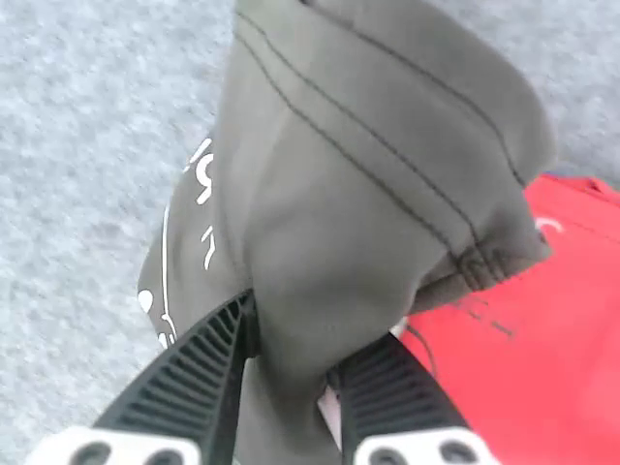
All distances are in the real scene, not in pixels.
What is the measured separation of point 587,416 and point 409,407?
196 mm

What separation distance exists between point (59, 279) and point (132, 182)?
0.255 ft

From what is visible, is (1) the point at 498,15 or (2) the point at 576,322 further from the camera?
(1) the point at 498,15

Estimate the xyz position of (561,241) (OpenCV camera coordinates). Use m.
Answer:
(0.139, 0.007, 0.241)

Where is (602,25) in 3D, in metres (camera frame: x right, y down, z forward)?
(0.200, -0.138, 0.296)

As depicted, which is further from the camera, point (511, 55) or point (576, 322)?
point (511, 55)

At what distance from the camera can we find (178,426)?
82mm

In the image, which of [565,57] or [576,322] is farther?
[565,57]

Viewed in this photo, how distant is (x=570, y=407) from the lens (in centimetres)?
22.8

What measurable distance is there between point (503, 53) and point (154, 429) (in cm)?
30.6

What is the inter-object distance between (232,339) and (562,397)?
0.671ft

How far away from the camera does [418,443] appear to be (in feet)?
0.24

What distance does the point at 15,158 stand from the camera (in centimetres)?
28.3

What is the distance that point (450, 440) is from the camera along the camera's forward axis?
7.4cm

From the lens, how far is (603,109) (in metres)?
0.30

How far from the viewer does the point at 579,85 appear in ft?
0.97

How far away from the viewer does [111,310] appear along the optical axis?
28.5cm

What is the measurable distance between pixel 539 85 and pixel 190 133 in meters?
0.23

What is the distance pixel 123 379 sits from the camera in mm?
285

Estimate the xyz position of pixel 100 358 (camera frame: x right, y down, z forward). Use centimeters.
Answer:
(-13.3, 8.4, 28.4)

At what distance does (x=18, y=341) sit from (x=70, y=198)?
0.322 ft
